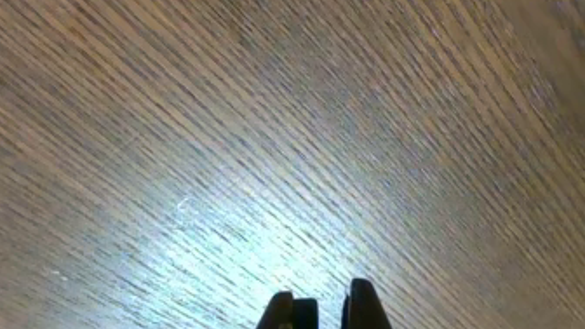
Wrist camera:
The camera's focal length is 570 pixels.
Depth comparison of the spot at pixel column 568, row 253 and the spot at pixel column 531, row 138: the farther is the spot at pixel column 568, row 253.
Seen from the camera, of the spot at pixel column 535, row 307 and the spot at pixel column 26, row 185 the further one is the spot at pixel column 535, row 307.
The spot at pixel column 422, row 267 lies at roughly 161 mm from the camera.
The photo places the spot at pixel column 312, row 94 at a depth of 125 mm.
